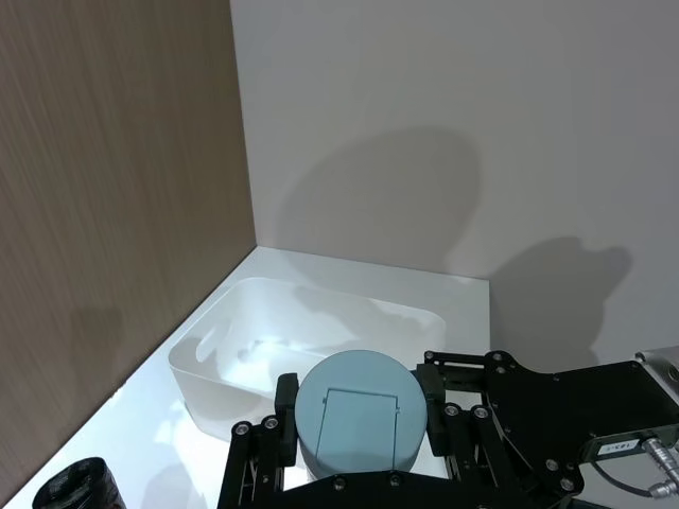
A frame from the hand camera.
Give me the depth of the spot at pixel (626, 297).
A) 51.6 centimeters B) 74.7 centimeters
B
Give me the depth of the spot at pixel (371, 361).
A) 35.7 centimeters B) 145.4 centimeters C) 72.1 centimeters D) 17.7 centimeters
D
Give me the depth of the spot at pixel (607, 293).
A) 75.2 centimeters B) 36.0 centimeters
A
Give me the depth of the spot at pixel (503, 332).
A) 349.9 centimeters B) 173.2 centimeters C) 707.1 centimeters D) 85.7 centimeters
D
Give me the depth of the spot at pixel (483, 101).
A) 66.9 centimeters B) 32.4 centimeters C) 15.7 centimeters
A
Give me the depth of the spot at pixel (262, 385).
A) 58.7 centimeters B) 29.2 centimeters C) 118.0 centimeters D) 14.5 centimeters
A
